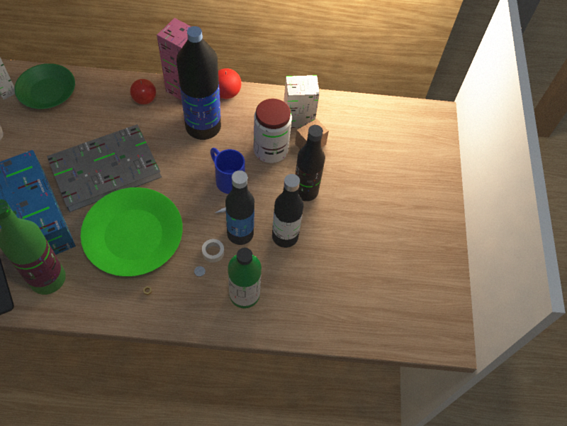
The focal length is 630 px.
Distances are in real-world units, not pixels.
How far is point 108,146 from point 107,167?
0.190 feet

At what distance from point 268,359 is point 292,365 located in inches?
3.08

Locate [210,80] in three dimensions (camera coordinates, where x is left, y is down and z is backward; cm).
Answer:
(15.7, -28.6, -135.5)

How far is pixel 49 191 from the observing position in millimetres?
1324

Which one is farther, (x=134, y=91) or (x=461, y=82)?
(x=461, y=82)

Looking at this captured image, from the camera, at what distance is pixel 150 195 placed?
1.42 meters

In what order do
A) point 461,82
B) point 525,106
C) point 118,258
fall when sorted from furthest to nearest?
point 461,82 → point 118,258 → point 525,106

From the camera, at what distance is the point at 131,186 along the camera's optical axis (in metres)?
1.44

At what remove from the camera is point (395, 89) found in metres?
2.06

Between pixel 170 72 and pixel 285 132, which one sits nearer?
pixel 285 132

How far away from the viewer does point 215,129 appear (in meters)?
1.51

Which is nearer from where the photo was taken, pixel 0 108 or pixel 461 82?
pixel 0 108

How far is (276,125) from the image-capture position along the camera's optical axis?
1.38 meters

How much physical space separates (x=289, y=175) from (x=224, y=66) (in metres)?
0.93

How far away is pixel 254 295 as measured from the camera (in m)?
1.27

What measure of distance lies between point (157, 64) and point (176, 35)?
0.65 metres

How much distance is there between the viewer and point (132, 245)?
1.37 m

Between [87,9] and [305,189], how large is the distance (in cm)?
95.3

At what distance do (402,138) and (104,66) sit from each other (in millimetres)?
1067

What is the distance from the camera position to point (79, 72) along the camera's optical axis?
1605mm

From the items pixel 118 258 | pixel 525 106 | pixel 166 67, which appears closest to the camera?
pixel 525 106

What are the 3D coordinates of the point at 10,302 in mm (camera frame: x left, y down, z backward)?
(562, 183, -1287)

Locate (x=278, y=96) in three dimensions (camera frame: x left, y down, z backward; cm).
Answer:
(1.2, -29.9, -160.3)
